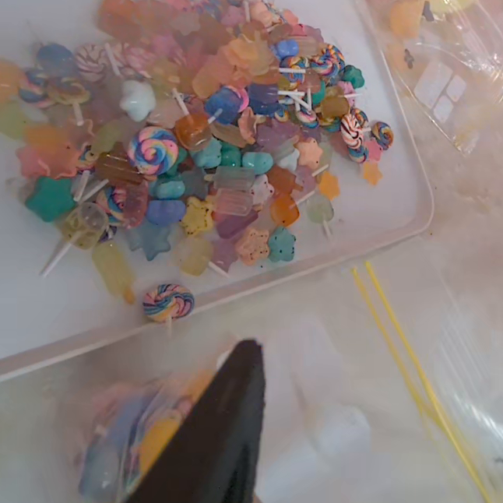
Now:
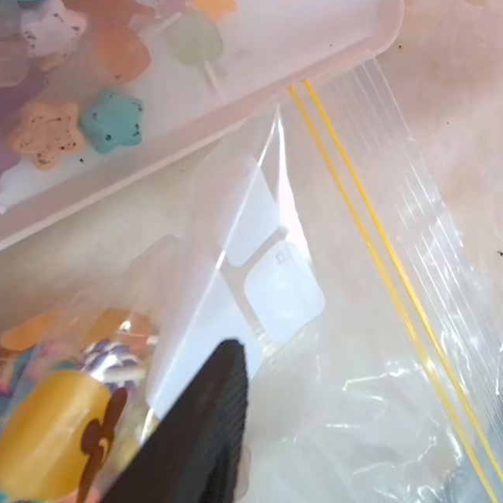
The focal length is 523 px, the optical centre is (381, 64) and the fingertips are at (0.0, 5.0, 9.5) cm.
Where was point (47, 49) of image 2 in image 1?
[257, 200]
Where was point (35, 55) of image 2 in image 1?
[253, 203]
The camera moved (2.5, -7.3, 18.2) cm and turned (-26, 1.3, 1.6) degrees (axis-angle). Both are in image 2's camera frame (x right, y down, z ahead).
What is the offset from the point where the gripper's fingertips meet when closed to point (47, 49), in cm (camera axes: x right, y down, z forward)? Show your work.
Same point in image 1: (257, 200)
Lens distortion: small
With the camera's turn undone = (257, 200) rotated by (26, -1.3, -1.6) degrees = (247, -38)
Disparity in x = 247 - 47 = 200 px
Pixels from centre = 247 - 381 = -134 px
Depth = (focal length * move right - pixels from centre * move ahead) / disparity = (523 * 2.5 - (-134) * 18.2) / 200 = (1307.5 - (-2438.8)) / 200 = 3746.3 / 200 = 18.7 cm
Right of the camera = (x - centre x) * depth / focal length = (47 - 381) * 18.7 / 523 = -11.9 cm
Down from the camera = (y - centre y) * depth / focal length = (49 - 64) * 18.7 / 523 = -0.5 cm
From the fingertips = (right, down, depth) - fingertips = (-11.9, -0.5, 18.7) - (0.0, 5.0, 9.5) = (-11.9, -5.5, 9.2) cm
Between the fingers? no
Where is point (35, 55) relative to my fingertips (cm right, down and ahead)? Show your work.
Same point in image 1: (253, 203)
Lens distortion: small
With the camera's turn undone = (253, 203) rotated by (26, -1.3, -1.6) degrees = (243, -35)
Disparity in x = 243 - 35 = 208 px
Pixels from centre = 243 - 381 = -138 px
Depth = (focal length * move right - pixels from centre * move ahead) / disparity = (523 * 2.5 - (-138) * 18.2) / 208 = (1307.5 - (-2511.6)) / 208 = 3819.1 / 208 = 18.4 cm
Right of the camera = (x - centre x) * depth / focal length = (35 - 381) * 18.4 / 523 = -12.2 cm
Down from the camera = (y - centre y) * depth / focal length = (55 - 64) * 18.4 / 523 = -0.3 cm
From the fingertips = (right, down, depth) - fingertips = (-12.2, -0.3, 18.4) - (0.0, 5.0, 9.5) = (-12.2, -5.3, 8.9) cm
Between the fingers? no
